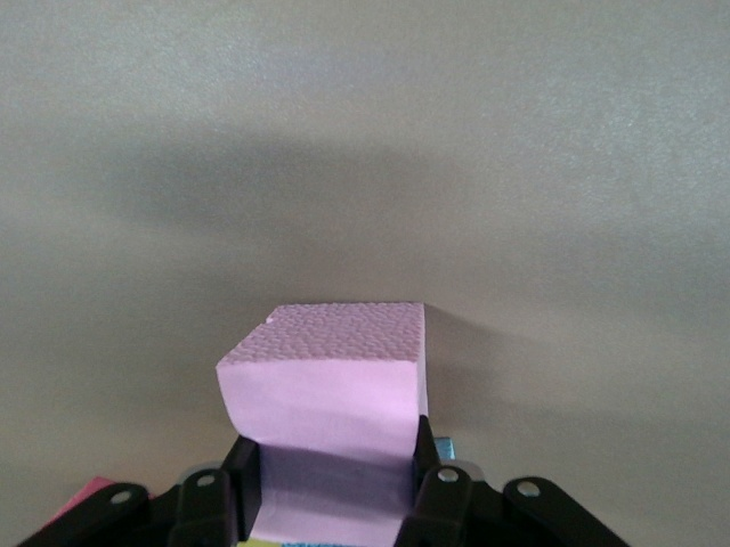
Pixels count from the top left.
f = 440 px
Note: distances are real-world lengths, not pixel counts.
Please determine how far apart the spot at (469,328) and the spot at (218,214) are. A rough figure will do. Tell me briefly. Straight-line distance, the spot at (469,328) to the spot at (218,214): 11cm.
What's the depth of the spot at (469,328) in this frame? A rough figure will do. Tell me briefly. The spot at (469,328) lies at roughly 17cm from the camera.
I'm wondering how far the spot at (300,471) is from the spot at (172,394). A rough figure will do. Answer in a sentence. The spot at (300,471) lies at a distance from the spot at (172,394) of about 11cm.
